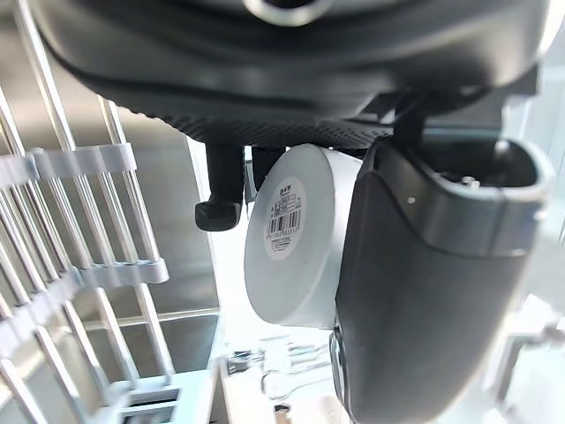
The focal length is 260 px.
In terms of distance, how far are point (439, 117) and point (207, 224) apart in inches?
4.32

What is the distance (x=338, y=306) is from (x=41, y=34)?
0.085 metres

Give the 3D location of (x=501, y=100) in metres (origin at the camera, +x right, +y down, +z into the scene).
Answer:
(0.038, -0.023, 0.048)

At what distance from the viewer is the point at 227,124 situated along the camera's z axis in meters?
0.079

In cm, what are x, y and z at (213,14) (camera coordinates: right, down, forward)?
(-1.2, -3.0, 3.7)

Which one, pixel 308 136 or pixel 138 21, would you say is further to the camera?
pixel 308 136

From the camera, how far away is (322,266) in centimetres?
7.0

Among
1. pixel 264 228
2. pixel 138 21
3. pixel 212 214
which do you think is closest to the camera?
pixel 138 21

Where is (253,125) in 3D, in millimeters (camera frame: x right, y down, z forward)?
(-13, -31, 80)

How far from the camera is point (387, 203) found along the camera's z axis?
53 millimetres

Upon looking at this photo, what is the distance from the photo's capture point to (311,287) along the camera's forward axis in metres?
0.072

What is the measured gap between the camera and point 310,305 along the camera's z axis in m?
0.073

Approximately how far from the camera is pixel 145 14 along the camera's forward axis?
3.7 centimetres

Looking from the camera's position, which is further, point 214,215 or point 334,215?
point 214,215

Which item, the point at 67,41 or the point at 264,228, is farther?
the point at 264,228

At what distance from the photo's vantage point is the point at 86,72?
47 millimetres

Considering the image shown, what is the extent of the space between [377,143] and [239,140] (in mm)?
58

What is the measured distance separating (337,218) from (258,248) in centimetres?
4.5

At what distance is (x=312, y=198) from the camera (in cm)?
8.1

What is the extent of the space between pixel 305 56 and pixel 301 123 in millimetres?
25

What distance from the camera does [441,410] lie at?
2.35 inches

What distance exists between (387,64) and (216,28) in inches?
1.07

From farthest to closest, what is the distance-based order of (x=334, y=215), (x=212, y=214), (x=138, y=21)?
(x=212, y=214) > (x=334, y=215) > (x=138, y=21)
